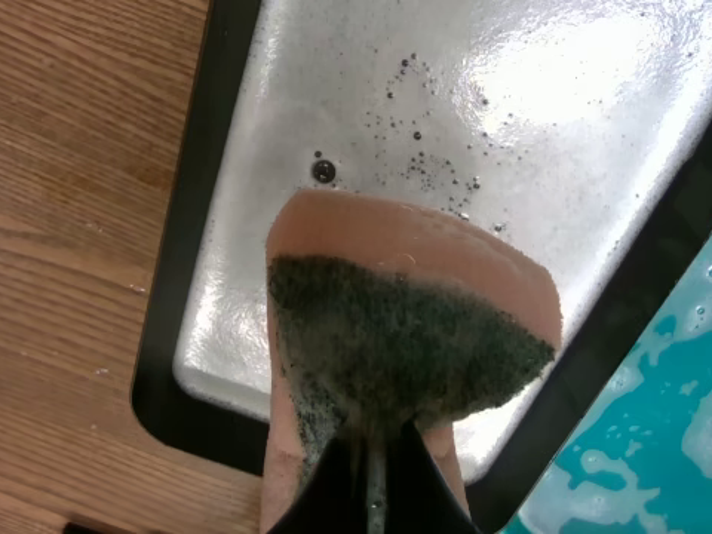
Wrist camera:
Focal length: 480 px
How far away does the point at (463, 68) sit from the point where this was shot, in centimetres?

18.7cm

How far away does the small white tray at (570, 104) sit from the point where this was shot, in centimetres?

18.6cm

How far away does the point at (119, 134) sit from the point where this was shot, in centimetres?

22.1cm

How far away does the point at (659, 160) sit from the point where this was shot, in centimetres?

19.0cm

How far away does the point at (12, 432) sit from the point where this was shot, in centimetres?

29.7cm

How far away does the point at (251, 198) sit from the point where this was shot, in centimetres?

21.6cm

